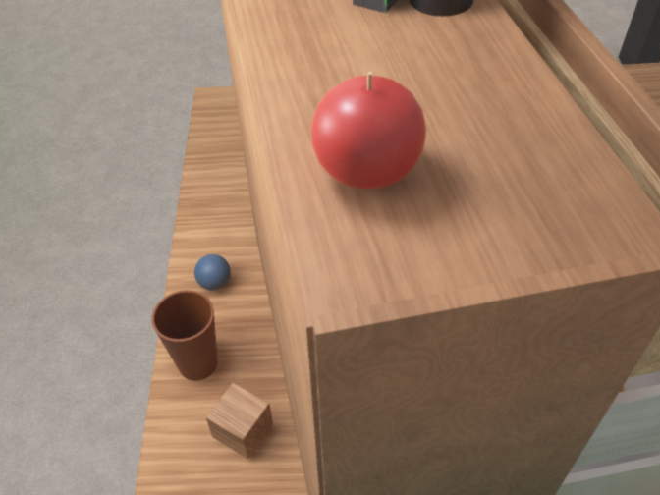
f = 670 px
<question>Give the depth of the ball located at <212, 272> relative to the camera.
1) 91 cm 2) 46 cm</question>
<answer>1)</answer>
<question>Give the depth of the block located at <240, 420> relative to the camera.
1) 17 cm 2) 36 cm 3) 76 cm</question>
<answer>3)</answer>
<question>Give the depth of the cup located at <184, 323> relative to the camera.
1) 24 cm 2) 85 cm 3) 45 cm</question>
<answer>2)</answer>
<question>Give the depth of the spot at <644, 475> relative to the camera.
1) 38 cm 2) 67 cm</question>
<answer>2)</answer>
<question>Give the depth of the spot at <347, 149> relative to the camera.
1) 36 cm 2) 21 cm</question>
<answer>1)</answer>
